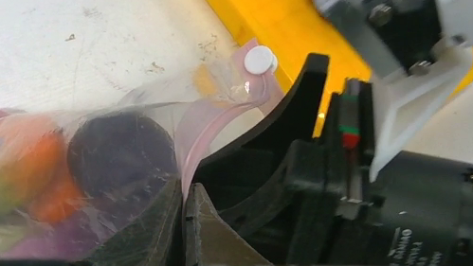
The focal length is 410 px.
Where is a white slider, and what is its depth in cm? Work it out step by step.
Location: (261, 60)
Edge pixels: (244, 60), (276, 60)
Apparent size = 276 − 244 = 32 px
Physical size ≈ 1.6 cm
Depth = focal length × physical size ÷ apparent size = 410 × 1.6 ÷ 32 = 20.5 cm
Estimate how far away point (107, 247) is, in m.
0.086
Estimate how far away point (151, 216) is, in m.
0.106
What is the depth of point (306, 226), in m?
0.137
